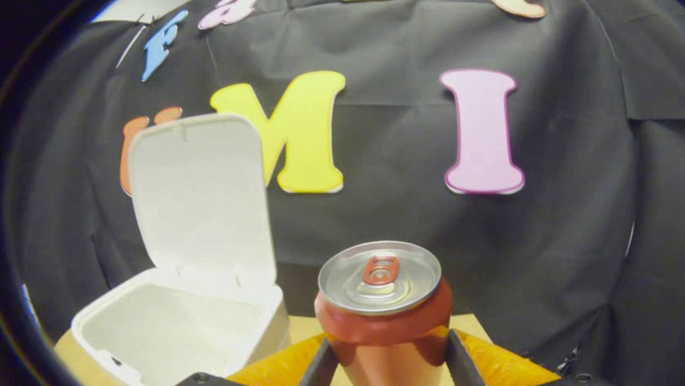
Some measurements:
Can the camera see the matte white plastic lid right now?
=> Yes.
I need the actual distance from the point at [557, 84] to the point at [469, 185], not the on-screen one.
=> 37.1 centimeters.
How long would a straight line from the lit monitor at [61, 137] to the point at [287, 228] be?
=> I can't see the lit monitor here.
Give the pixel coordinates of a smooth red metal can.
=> [383, 322]
